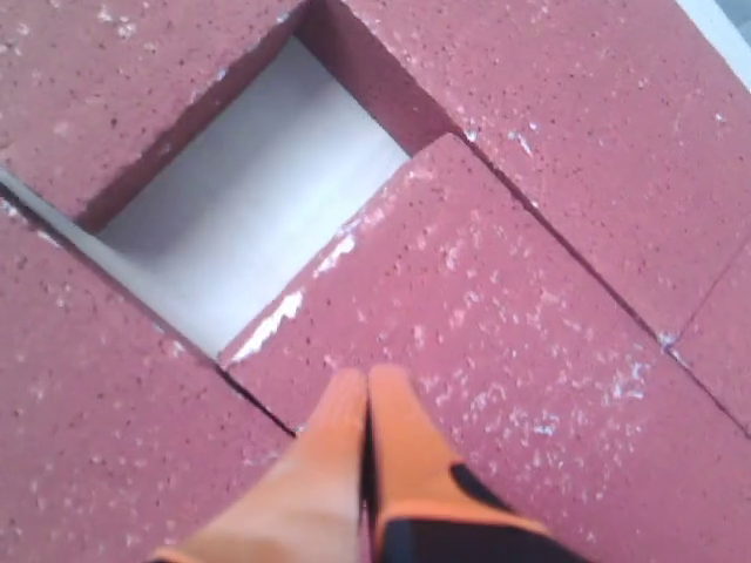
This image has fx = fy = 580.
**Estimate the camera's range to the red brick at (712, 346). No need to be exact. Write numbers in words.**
two hundred thirty-seven millimetres

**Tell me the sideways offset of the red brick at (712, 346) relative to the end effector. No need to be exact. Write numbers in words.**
right one hundred thirty-nine millimetres

